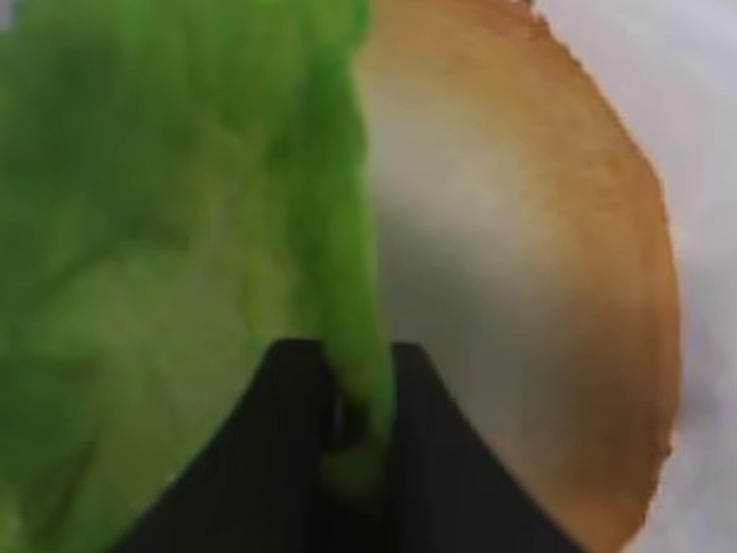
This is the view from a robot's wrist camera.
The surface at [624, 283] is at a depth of 15.5 cm.
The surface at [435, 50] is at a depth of 15.3 cm.
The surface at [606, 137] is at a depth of 15.4 cm.
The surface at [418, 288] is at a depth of 15.7 cm.
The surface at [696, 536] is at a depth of 17.3 cm.
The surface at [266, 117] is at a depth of 15.2 cm.
